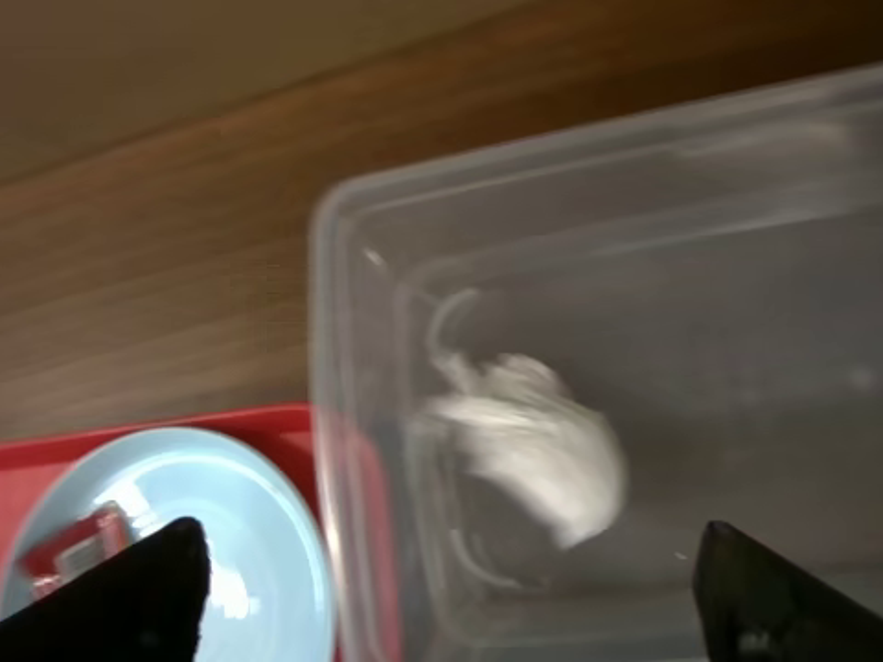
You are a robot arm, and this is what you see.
Find the left/right offset of the plate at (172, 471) relative to the tips of the gripper. Use millimeters.
145 mm to the left.
Looking down the gripper's axis, how far ahead of the tips is the plate in millimeters?
177 mm.
